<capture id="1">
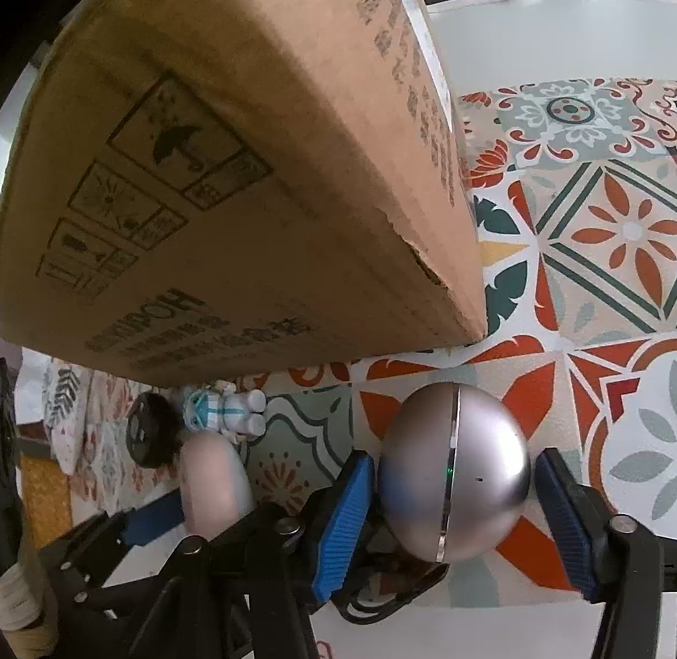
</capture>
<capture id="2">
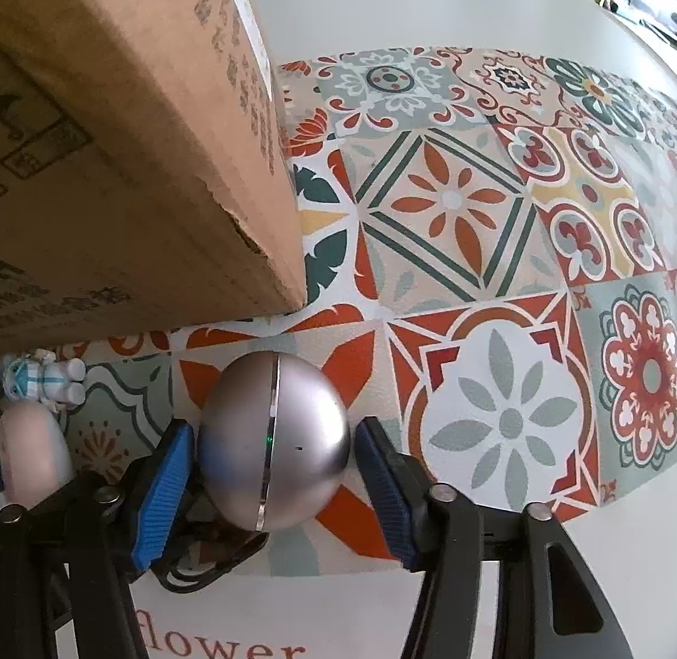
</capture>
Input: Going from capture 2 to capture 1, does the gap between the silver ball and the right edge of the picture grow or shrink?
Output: Shrink.
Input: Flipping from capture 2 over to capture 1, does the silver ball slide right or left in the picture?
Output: Right.
